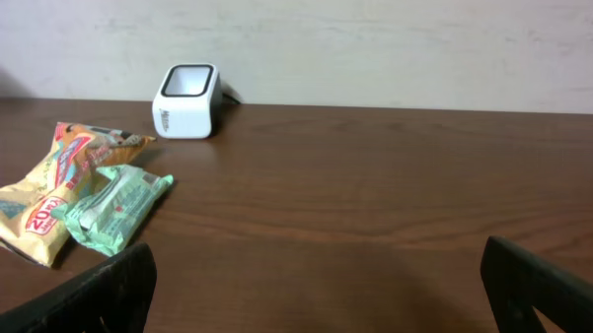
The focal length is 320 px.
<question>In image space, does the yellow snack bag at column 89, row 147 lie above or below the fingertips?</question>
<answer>above</answer>
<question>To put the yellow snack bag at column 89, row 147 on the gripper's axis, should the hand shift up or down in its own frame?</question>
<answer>down</answer>
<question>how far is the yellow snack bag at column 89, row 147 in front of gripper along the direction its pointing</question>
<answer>260 mm</answer>
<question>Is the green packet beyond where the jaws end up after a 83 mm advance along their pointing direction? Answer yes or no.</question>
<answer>yes</answer>
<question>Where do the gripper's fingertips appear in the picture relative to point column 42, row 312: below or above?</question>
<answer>above</answer>
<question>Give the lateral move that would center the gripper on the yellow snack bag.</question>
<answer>257 mm left</answer>
